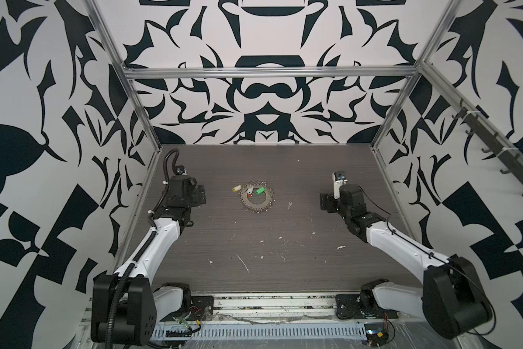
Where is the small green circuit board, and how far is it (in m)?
(376, 333), 0.721 m
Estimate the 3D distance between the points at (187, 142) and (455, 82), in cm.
116.6
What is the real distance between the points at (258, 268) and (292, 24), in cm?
88.2
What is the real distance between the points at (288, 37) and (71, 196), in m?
0.901
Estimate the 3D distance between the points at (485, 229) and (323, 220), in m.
0.488
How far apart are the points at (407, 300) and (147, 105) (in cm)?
117.9
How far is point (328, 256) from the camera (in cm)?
86.3
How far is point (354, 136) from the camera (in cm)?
124.4
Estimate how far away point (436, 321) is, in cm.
43.6
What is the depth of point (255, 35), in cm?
85.6
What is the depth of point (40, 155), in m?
0.596
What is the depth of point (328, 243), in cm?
89.5
